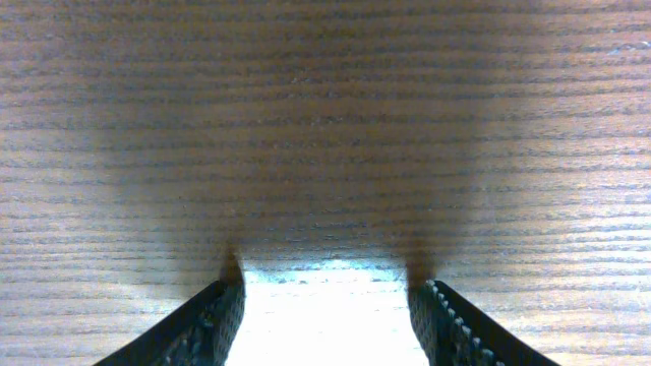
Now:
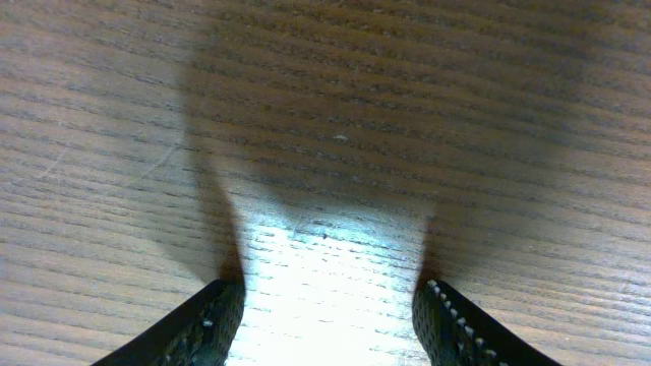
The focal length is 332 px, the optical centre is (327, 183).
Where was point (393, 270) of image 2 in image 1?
[117, 264]
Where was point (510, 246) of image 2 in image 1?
[211, 214]
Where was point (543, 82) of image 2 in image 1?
[137, 50]
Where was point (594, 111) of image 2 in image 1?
[201, 64]
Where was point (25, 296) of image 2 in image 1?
out of view
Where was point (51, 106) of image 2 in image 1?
out of view
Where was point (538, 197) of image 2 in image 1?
[205, 158]
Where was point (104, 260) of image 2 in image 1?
out of view
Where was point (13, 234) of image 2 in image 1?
out of view
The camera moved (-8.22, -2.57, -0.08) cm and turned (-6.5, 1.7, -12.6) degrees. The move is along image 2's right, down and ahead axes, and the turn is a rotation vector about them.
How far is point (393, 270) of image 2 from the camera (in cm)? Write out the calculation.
Same point in image 1: (117, 264)
Lens distortion: small
Without the rotation = (117, 264) rotated by (6.5, -1.7, 12.6) degrees = (97, 178)
Parallax in x = 97 - 393 = -296 px
Pixels from centre = 97 - 327 = -230 px
Depth = (focal length × move right - pixels from centre × move ahead) / parallax = (332 × (-8.22) - (-230) × (-0.08)) / (-296) = (-2729.04 - 18.4) / (-296) = -2747.44 / (-296) = 9.3 cm
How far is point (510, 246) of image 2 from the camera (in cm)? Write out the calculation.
Same point in image 1: (211, 214)
Lens distortion: small
Without the rotation = (211, 214) rotated by (6.5, -1.7, 12.6) degrees = (200, 149)
Parallax in x = 200 - 510 = -310 px
Pixels from centre = 200 - 327 = -127 px
Depth = (focal length × move right - pixels from centre × move ahead) / parallax = (332 × (-8.22) - (-127) × (-0.08)) / (-310) = (-2729.04 - 10.16) / (-310) = -2739.2 / (-310) = 8.8 cm
